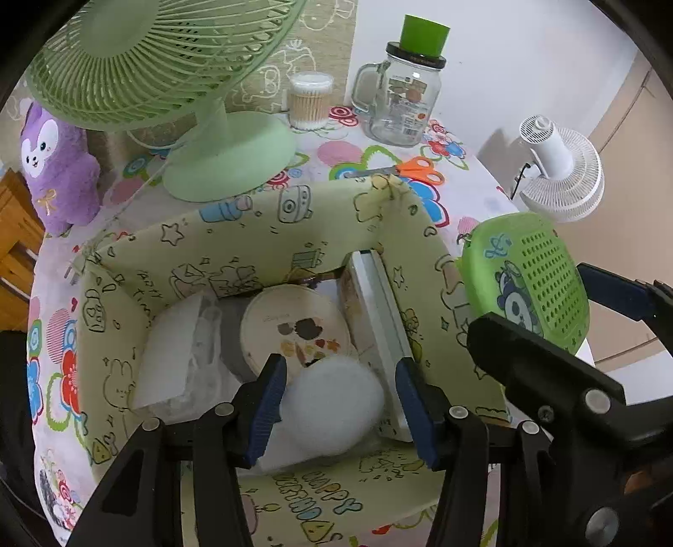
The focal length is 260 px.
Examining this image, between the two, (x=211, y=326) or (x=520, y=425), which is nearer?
(x=520, y=425)

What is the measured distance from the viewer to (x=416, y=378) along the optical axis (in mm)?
98

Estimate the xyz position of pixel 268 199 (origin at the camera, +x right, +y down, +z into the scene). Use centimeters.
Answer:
(-3.5, -4.7, 11.8)

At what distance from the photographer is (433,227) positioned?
0.12 metres

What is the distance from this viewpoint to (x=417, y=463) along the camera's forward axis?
101mm

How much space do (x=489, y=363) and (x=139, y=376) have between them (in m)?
0.17

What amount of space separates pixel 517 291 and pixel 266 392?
10.1 centimetres

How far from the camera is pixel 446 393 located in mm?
123

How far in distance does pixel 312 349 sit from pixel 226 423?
0.308 ft

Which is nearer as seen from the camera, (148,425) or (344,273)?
(148,425)

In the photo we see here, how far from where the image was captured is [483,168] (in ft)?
1.05

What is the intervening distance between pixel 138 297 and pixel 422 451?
0.590 feet

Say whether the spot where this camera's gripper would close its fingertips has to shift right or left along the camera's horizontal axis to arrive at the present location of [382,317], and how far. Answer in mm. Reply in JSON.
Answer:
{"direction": "right", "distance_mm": 26}

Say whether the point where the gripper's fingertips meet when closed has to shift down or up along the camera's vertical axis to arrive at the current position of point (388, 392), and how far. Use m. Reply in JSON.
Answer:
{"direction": "down", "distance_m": 0.021}

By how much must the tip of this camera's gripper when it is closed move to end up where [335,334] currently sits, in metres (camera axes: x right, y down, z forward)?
(-0.002, -0.007, 0.044)

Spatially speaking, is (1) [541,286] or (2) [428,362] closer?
(1) [541,286]

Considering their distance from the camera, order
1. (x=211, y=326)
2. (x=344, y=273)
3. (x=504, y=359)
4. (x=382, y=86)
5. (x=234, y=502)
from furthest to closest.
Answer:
(x=382, y=86) → (x=344, y=273) → (x=211, y=326) → (x=504, y=359) → (x=234, y=502)

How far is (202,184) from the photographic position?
0.761 ft

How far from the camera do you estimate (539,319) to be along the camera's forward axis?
0.08m

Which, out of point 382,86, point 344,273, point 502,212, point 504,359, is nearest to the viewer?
point 504,359

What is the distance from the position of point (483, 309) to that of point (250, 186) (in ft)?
0.82

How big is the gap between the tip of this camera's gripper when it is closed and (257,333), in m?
0.05

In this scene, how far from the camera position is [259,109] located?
308 millimetres

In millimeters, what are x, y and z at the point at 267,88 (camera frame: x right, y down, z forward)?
(-105, -302, 281)

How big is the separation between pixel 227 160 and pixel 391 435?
11.72 inches

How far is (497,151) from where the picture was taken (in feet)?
1.93

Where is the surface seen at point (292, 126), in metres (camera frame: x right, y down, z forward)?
(-0.065, -0.237, 0.306)
